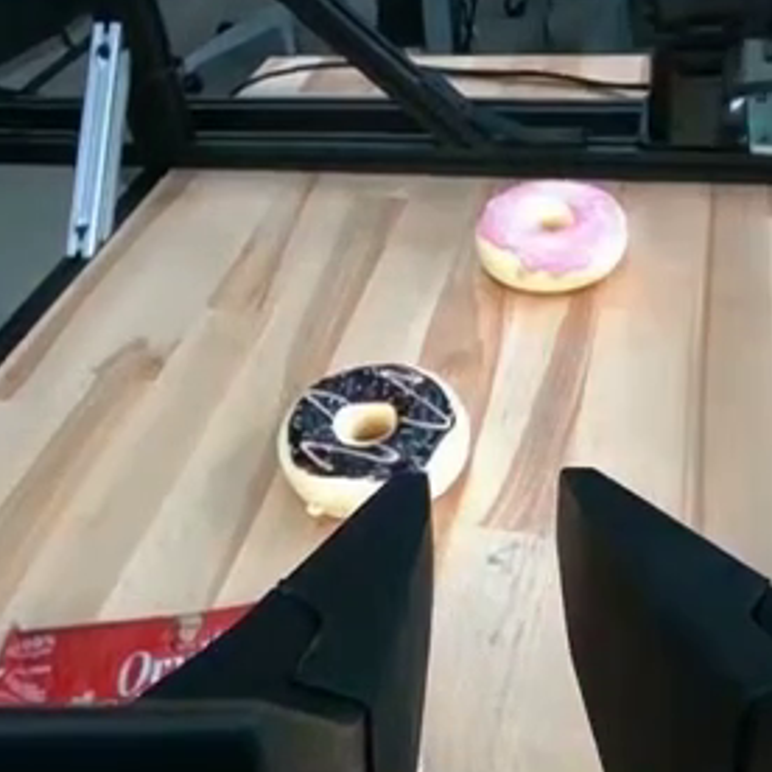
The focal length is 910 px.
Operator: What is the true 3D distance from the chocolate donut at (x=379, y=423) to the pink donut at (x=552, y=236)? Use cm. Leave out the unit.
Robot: 16.0
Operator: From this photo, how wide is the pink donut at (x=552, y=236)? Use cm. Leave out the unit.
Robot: 8.0
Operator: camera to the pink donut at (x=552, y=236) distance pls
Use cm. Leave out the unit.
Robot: 49.2
